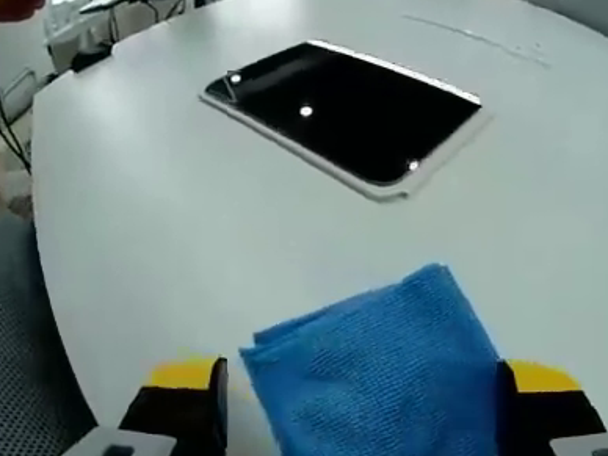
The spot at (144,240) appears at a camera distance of 19.5 centimetres.
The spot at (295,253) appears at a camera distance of 17.8 centimetres.
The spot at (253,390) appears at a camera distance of 13.3 centimetres.
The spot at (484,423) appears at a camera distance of 9.9 centimetres.
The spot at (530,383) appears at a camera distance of 7.3 centimetres.
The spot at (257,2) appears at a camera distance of 60.1 centimetres.
